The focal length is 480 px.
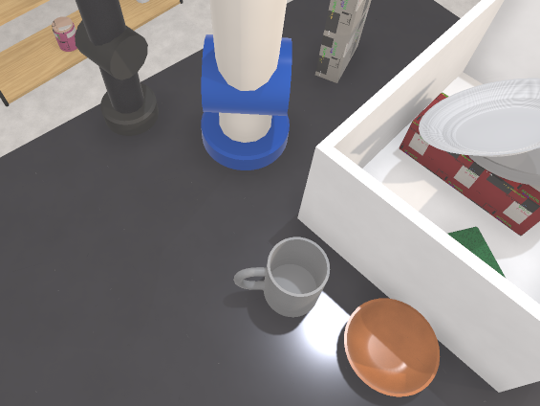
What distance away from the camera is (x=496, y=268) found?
61.0 centimetres

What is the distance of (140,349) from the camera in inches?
22.21

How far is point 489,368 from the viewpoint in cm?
55.2

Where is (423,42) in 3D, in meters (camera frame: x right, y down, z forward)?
(0.261, -0.273, 0.828)

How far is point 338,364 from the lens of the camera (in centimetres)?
57.4

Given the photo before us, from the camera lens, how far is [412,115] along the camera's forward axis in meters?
0.718

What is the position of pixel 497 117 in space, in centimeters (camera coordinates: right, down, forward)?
(26.5, -10.1, 58.1)

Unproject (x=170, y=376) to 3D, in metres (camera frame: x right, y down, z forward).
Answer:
(-0.113, 0.195, 0.554)

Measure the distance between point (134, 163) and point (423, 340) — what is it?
439 mm

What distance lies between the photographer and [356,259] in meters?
0.611

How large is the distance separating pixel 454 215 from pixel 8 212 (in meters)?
0.602

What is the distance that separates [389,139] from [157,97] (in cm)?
35.7

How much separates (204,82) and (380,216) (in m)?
0.251

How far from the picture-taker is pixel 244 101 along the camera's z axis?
1.883 ft

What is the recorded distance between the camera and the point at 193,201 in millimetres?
658

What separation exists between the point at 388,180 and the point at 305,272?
18.5 centimetres

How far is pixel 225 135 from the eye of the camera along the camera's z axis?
2.199ft
